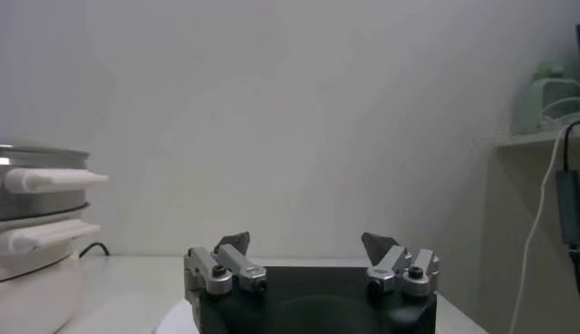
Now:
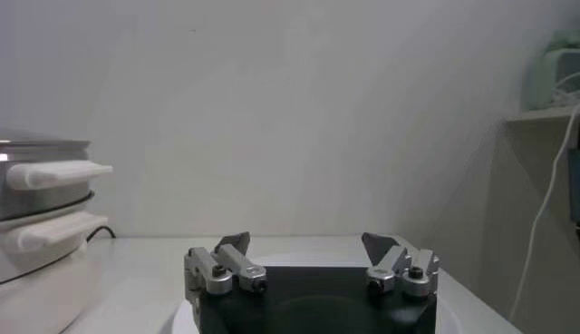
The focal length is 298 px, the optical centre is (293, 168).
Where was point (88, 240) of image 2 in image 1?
[80, 256]
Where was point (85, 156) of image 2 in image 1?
[83, 166]
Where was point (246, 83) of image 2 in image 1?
[244, 103]
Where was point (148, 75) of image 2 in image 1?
[150, 95]
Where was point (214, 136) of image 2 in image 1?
[211, 154]
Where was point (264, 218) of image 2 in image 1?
[257, 236]
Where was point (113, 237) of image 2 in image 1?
[107, 254]
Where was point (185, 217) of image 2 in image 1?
[179, 233]
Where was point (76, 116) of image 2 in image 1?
[79, 132]
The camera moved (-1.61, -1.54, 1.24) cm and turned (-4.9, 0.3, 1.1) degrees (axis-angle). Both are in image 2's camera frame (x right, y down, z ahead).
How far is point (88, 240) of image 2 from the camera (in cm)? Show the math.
Match in image 1: (80, 256)
Lens distortion: small
Corrected for the turn = (80, 256) rotated by (4.9, -0.3, -1.1) degrees = (84, 233)
Disparity in y = 233 - 240 = -7 px, too small to triangulate
Depth ≈ 65.1 cm
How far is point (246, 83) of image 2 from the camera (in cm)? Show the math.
Match in image 1: (244, 103)
Lens distortion: small
Corrected for the turn = (244, 103) rotated by (4.9, -0.3, -1.1) degrees = (240, 77)
Disparity in x = 240 - 246 = -6 px, too small to triangulate
Depth ≈ 66.1 cm
